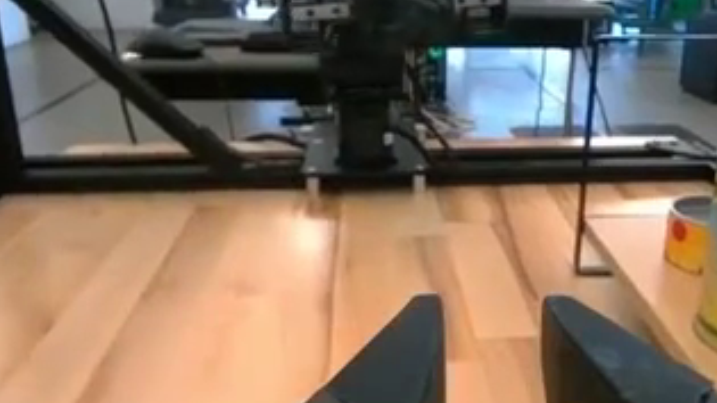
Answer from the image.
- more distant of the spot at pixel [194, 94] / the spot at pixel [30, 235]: The spot at pixel [194, 94].
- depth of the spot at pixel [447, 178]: 77cm.
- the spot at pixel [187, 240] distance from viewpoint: 65cm.
